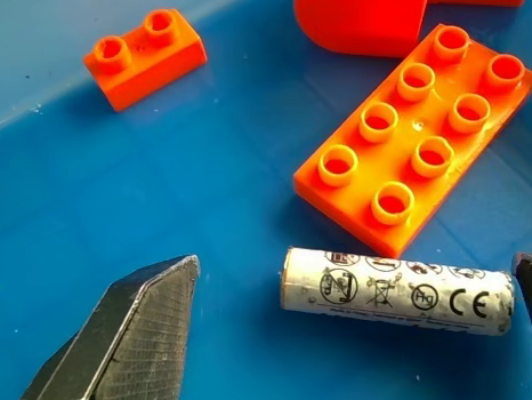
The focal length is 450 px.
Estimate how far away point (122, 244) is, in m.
0.119
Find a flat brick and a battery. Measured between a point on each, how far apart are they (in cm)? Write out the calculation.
Flat brick: pixel (418, 134), depth ≈ 11.4 cm
Battery: pixel (397, 292), depth ≈ 9.4 cm
Gap across the image ≈ 3.9 cm
Depth gap = 11.4 - 9.4 = 2.0 cm
Straight-line distance = √(gap across the image² + depth gap²) = √(3.9² + 2.0²) = 4.4 cm
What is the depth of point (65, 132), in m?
0.135
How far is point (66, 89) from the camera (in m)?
0.141
